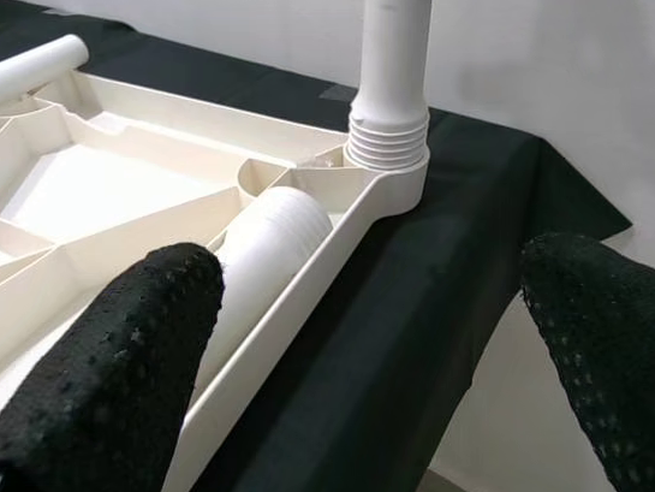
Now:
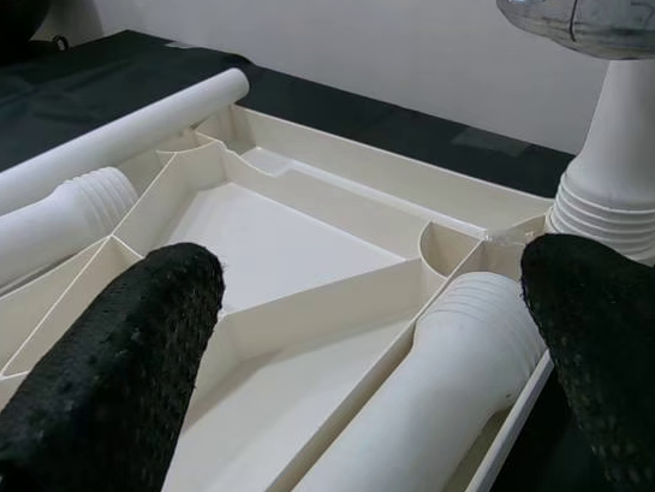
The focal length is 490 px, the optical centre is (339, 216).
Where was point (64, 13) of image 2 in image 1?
out of view
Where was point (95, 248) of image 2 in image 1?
out of view
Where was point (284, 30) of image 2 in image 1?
out of view
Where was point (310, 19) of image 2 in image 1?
out of view
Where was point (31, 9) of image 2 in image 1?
out of view
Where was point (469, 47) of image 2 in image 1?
[318, 2]
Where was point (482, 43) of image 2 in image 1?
out of view
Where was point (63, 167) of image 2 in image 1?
out of view
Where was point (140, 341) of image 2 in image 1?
on the gripper
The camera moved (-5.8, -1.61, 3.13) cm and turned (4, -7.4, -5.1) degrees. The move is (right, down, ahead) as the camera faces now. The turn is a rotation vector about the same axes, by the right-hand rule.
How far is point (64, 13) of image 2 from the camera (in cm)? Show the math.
Match in image 1: out of view, so can't triangulate
Estimated depth ~ 94.3 cm
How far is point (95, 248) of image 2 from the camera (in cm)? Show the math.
Match in image 1: out of view, so can't triangulate
Estimated depth ~ 29.3 cm
